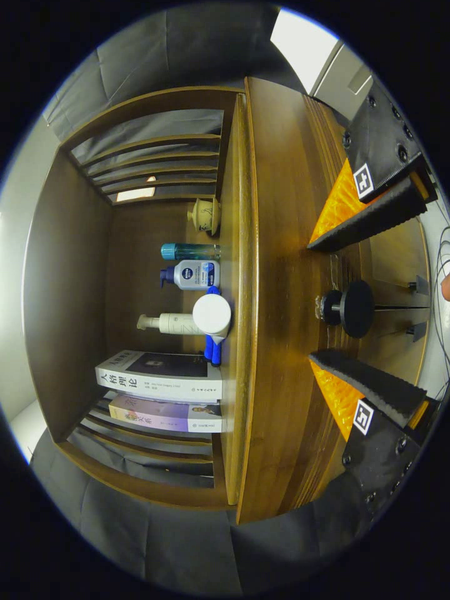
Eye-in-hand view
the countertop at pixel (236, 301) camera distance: 16.4 cm
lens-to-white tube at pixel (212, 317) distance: 18.1 cm
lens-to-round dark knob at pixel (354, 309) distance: 10.1 cm
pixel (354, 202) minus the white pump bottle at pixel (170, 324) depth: -32.2 cm
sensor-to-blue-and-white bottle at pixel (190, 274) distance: 39.8 cm
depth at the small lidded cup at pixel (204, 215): 41.3 cm
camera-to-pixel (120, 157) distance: 28.7 cm
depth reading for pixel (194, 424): 28.8 cm
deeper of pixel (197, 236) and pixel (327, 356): pixel (197, 236)
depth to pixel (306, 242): 14.2 cm
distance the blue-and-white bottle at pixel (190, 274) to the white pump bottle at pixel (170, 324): 11.1 cm
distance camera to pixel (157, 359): 39.4 cm
